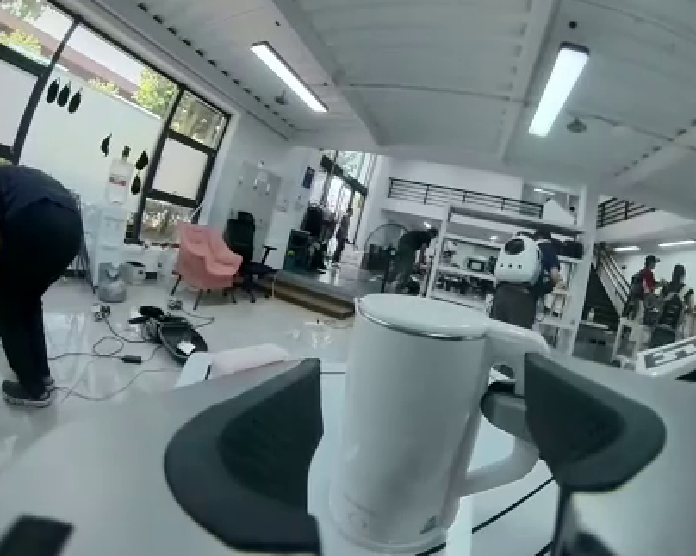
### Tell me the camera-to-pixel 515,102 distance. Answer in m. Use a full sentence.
The camera is separated from pixel 515,102 by 1.69m.

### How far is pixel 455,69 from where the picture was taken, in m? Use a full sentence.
The camera is separated from pixel 455,69 by 1.78m.

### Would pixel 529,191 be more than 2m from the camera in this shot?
Yes.

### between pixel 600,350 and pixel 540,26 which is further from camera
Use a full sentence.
Of pixel 600,350 and pixel 540,26, the more remote from the camera is pixel 600,350.

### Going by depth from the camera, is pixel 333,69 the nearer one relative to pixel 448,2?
No.

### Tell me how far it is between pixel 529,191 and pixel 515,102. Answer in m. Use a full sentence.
The distance separating pixel 529,191 and pixel 515,102 is roughly 3.57m.

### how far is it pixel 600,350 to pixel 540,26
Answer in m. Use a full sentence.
In the real scene, pixel 600,350 and pixel 540,26 are separated by 4.23m, point to point.

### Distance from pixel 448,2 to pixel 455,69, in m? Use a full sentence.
The estimated distance from pixel 448,2 to pixel 455,69 is 0.76m.

